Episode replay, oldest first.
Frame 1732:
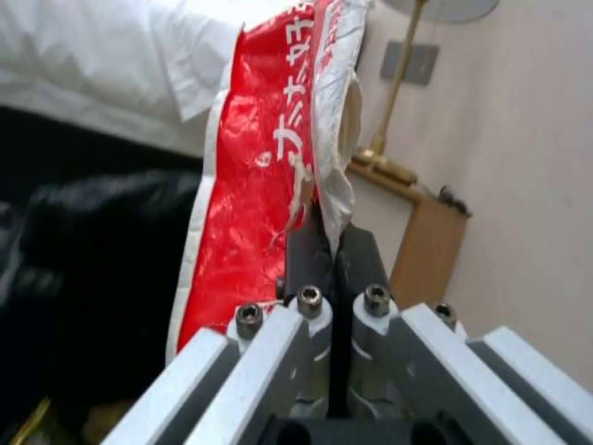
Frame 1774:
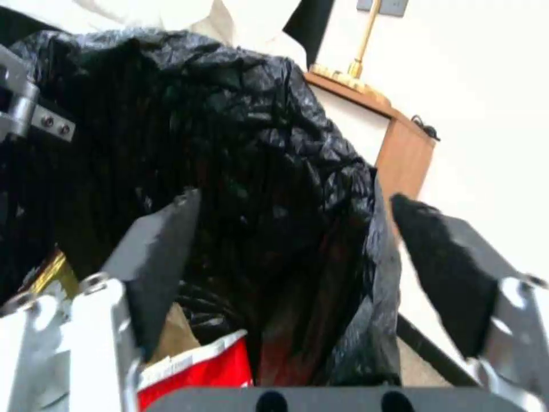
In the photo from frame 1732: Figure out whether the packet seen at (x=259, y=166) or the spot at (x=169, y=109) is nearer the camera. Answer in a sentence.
Comparing how far the spot at (x=169, y=109) and the packet seen at (x=259, y=166) are from the camera, the nearer is the packet seen at (x=259, y=166).
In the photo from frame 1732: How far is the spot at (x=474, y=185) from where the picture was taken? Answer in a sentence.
Seen from the camera, the spot at (x=474, y=185) lies at a depth of 32.1 inches.
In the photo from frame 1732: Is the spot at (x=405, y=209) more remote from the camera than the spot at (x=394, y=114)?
No.
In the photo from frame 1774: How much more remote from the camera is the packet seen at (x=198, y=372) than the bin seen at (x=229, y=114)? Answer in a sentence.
Taking the bin seen at (x=229, y=114) as the reference, the packet seen at (x=198, y=372) is farther away by 2.0 inches.
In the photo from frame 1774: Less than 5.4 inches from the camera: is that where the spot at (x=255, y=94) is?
No.
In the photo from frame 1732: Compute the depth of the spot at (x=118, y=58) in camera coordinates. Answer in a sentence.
The depth of the spot at (x=118, y=58) is 21.7 inches.
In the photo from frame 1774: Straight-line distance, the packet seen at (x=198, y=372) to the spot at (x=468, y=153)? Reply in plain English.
Straight-line distance, the packet seen at (x=198, y=372) to the spot at (x=468, y=153): 31.9 inches.
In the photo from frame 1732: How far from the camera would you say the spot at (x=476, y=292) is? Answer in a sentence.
Measured from the camera, the spot at (x=476, y=292) is 30.9 inches away.
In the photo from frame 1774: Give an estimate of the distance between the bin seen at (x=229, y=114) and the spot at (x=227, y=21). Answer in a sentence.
Taking depth into account, the bin seen at (x=229, y=114) and the spot at (x=227, y=21) are 19.4 inches apart.
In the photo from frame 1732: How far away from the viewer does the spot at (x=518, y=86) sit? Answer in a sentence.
Seen from the camera, the spot at (x=518, y=86) lies at a depth of 30.2 inches.
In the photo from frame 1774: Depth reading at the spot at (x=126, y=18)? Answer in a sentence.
Looking through the camera, the spot at (x=126, y=18) is about 21.7 inches away.
